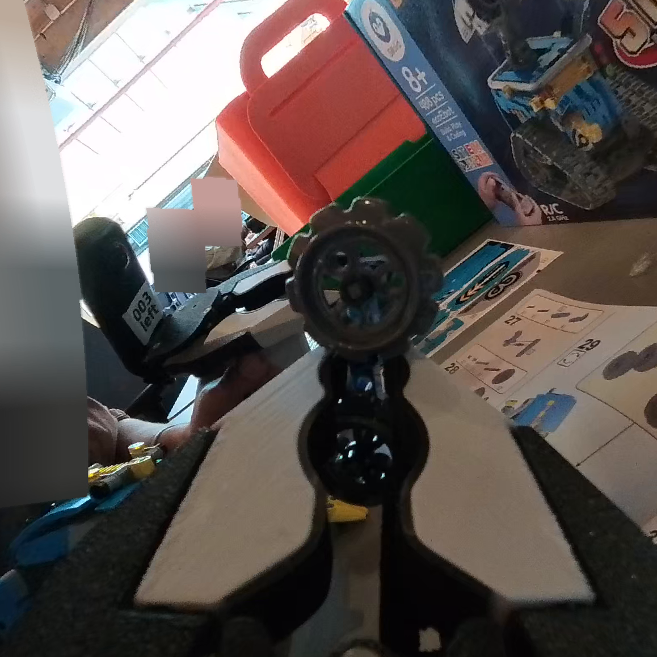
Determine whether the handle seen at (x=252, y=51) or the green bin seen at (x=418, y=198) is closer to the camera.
the green bin
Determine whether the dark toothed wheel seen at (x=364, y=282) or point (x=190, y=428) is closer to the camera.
the dark toothed wheel seen at (x=364, y=282)
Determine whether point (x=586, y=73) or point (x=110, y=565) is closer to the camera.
point (x=110, y=565)
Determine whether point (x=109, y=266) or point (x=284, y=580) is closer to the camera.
point (x=284, y=580)
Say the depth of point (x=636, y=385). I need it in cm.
16.2 cm
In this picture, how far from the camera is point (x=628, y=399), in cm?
16.0 cm
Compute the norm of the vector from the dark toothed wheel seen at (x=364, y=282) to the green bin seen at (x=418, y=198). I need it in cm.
38.7 cm
